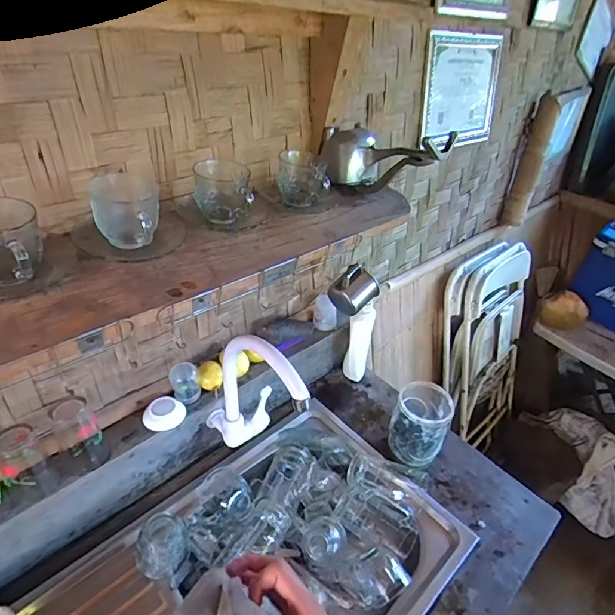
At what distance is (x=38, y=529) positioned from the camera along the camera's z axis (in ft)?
2.09

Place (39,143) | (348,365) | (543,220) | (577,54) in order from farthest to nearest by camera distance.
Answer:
(543,220), (577,54), (348,365), (39,143)

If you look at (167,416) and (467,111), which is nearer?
(167,416)

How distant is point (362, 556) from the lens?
2.275ft

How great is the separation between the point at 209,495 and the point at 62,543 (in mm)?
227

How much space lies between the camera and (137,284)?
1.686 ft

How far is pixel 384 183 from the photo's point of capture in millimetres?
815

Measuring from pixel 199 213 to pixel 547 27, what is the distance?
142.5 cm

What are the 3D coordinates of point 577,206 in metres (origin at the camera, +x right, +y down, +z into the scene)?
(1.118, -0.420, 1.799)

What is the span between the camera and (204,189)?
2.032 ft

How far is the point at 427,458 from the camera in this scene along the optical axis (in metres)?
0.81

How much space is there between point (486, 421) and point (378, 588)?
1.37 meters

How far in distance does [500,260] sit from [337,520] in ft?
3.71

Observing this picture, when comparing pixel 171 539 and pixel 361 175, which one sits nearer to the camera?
pixel 171 539

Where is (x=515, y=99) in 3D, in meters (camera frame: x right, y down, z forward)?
(0.664, -0.664, 1.384)

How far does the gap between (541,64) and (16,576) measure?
1.89 m

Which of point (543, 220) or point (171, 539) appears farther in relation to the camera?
point (543, 220)

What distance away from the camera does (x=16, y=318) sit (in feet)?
1.45

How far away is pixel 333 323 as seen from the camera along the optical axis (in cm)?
97.5

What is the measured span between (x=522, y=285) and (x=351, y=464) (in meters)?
1.14

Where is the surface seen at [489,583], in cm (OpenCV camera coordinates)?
(28.8, 43.6, 68.5)

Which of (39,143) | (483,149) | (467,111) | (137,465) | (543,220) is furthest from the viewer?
(543,220)

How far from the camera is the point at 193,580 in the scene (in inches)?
27.34
